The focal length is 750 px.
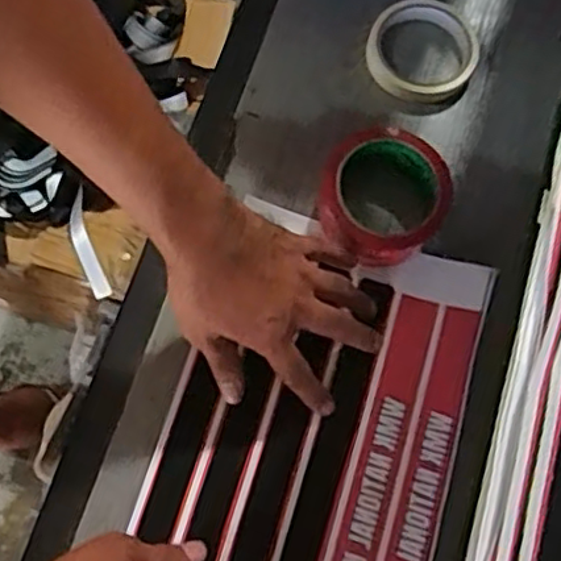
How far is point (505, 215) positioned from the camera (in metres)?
0.617

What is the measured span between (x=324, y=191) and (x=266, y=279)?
0.404 feet

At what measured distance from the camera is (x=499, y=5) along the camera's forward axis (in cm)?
68.1

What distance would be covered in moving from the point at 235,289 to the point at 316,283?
0.244 ft

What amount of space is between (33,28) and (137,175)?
9.9 cm

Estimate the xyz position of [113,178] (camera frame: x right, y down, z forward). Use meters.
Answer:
(-0.096, -0.059, 0.424)

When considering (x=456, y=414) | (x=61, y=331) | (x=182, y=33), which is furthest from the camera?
(x=61, y=331)

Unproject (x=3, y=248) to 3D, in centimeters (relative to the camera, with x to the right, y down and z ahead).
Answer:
(-38.1, -4.4, 100.3)

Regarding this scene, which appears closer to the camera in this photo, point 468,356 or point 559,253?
point 559,253

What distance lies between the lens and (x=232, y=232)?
1.555ft

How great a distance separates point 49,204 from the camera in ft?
3.265

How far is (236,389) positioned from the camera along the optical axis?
0.548 m

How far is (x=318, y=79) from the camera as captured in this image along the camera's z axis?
661mm

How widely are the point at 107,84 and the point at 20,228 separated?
66.9 centimetres

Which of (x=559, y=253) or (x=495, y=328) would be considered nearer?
(x=559, y=253)

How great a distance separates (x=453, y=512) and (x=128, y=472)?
0.773ft

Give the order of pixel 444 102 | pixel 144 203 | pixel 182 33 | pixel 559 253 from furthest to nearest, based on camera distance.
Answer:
pixel 182 33, pixel 444 102, pixel 144 203, pixel 559 253

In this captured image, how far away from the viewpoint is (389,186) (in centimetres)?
61.7

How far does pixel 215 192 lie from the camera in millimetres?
459

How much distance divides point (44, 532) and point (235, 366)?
0.626ft

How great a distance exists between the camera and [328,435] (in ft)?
2.097

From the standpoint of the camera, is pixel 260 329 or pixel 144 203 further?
pixel 260 329

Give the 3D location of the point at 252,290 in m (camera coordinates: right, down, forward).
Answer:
(-0.019, 0.006, 0.487)
